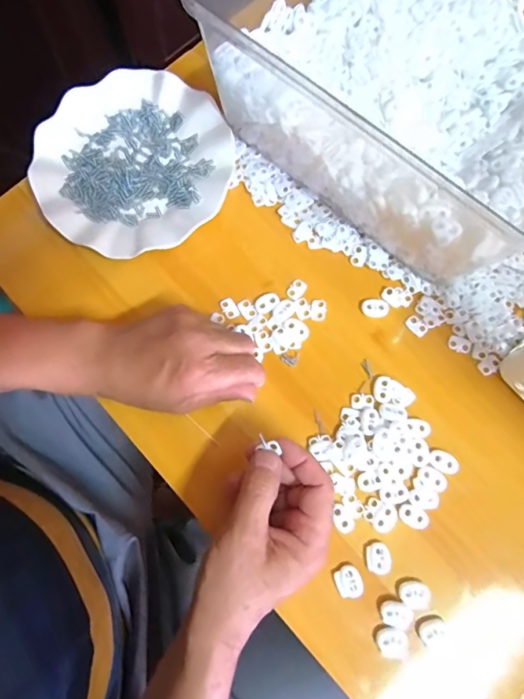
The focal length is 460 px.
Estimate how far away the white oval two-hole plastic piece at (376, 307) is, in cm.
40.3
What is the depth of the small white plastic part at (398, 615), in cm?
34.6
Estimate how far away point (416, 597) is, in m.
0.35
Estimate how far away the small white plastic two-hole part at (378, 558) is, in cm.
35.7
